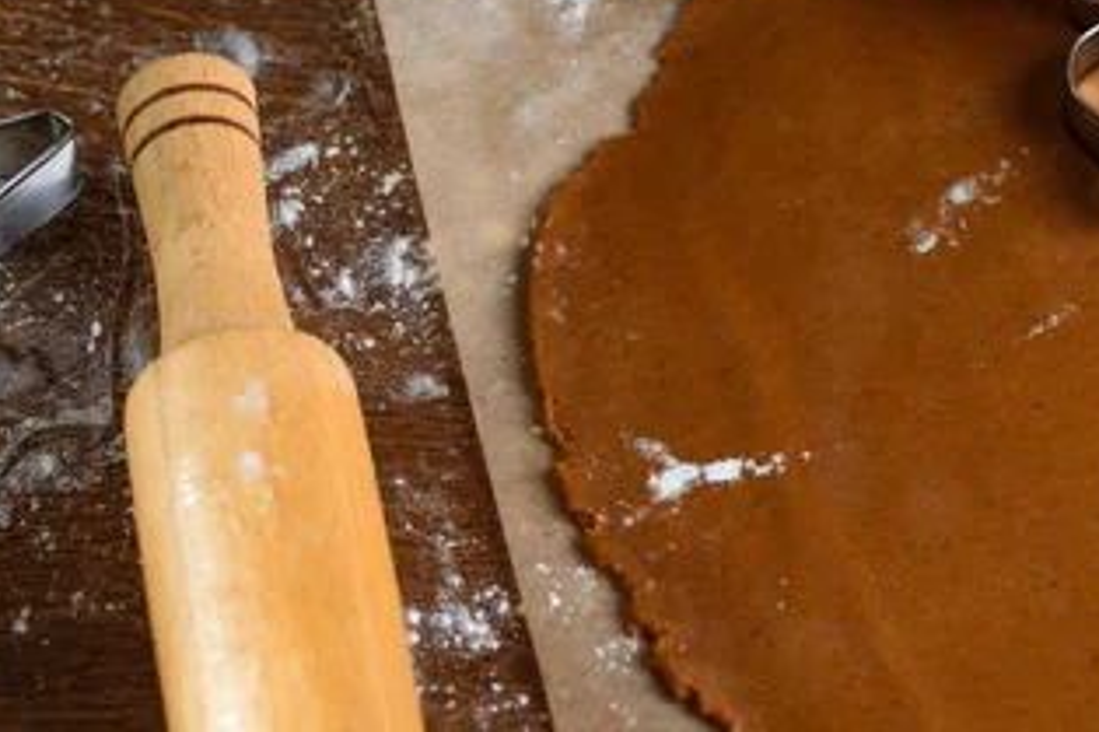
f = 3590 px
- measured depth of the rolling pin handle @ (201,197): 84.8 cm
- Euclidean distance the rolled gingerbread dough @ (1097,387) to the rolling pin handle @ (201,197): 22.0 cm
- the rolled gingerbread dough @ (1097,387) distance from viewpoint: 88.1 cm
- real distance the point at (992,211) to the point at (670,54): 10.5 cm
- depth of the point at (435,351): 90.4 cm
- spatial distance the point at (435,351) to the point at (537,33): 10.7 cm
